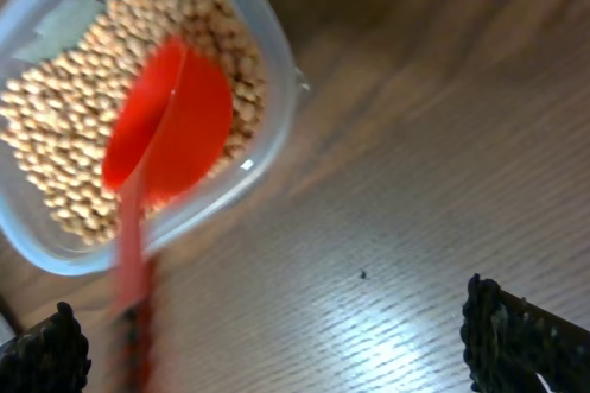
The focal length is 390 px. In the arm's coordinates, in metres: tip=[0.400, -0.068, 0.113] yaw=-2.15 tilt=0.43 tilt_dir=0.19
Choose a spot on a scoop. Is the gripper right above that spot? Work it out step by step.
Scoop: at (165, 146)
Going straight down, the gripper lands at: (330, 231)
Error right in the picture ≈ -0.052 m
Error up in the picture ≈ 0.046 m
Picture right, in the arm's axes = (cos(yaw), sin(yaw)) = (cos(-2.15), sin(-2.15)) = (-0.547, -0.837)
Picture up, in the arm's axes = (-sin(yaw), cos(yaw)) = (0.837, -0.547)
Move = error right × picture right + error up × picture up = -0.052 × (-0.547, -0.837) + 0.046 × (0.837, -0.547) = (0.067, 0.018) m
Goal = tip + move = (0.400, -0.068) + (0.067, 0.018) = (0.467, -0.050) m
Length of the move = √(0.067² + 0.018²) = 0.069 m
Lined up (within 0.02 m)? 0.069 ≥ 0.02, so no
